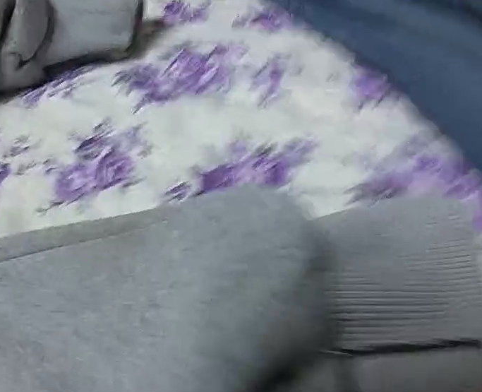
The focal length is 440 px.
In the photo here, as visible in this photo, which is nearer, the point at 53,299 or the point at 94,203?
the point at 53,299

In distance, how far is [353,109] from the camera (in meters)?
0.22

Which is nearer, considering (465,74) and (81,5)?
(465,74)

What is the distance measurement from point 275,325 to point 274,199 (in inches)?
1.80

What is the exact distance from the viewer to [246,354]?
11.2 centimetres

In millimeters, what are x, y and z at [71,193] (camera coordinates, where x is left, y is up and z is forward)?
(79, 3, 195)

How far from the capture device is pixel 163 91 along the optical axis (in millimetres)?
244

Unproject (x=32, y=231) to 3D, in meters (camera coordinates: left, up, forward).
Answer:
(0.089, -0.013, 0.171)

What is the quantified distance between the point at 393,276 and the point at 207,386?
7.0 centimetres

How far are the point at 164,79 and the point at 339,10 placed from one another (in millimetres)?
128

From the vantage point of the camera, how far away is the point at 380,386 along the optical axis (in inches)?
4.61

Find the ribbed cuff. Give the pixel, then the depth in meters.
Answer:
(413, 294), 0.131 meters

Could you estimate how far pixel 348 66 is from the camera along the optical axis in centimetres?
25.0

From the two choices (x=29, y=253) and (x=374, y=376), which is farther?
(x=29, y=253)

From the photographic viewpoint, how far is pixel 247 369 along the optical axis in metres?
0.11

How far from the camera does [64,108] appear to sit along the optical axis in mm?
245

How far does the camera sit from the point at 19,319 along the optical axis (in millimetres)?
135

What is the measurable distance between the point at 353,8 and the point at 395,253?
19.5 centimetres
